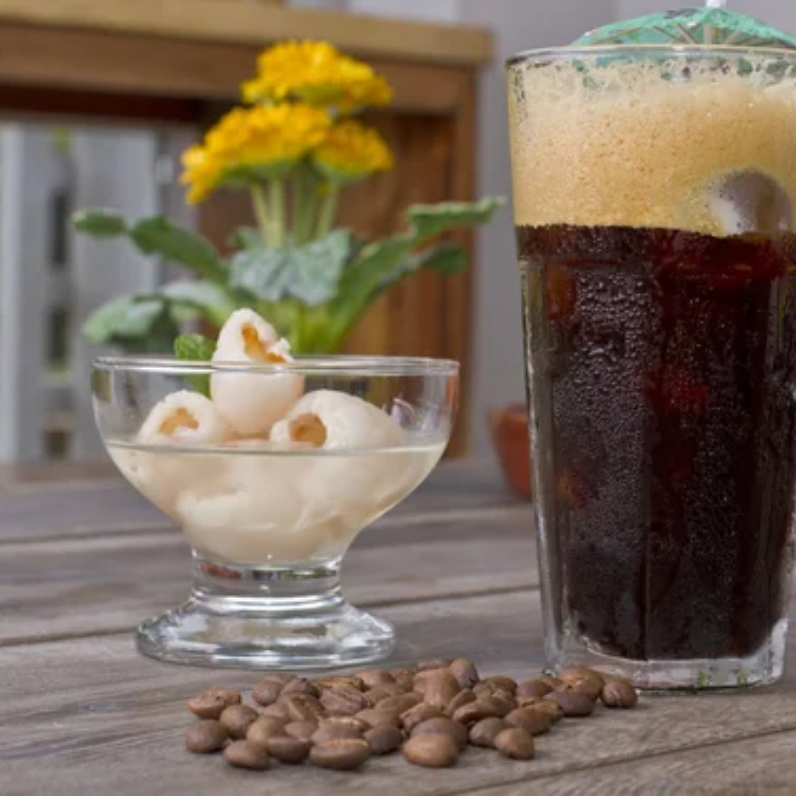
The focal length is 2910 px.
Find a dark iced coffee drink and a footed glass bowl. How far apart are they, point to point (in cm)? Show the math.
Dark iced coffee drink: at (674, 345), depth ≈ 71.1 cm
Footed glass bowl: at (271, 493), depth ≈ 73.8 cm
Gap across the image ≈ 10.8 cm
Depth gap = 73.8 - 71.1 = 2.7 cm
Distance = √(gap across the image² + depth gap²) = √(10.8² + 2.7²) = 11.1 cm
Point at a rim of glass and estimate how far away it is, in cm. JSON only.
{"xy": [279, 368], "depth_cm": 73.6}
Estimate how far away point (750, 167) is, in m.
0.70
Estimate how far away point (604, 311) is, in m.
0.71
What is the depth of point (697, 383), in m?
0.71
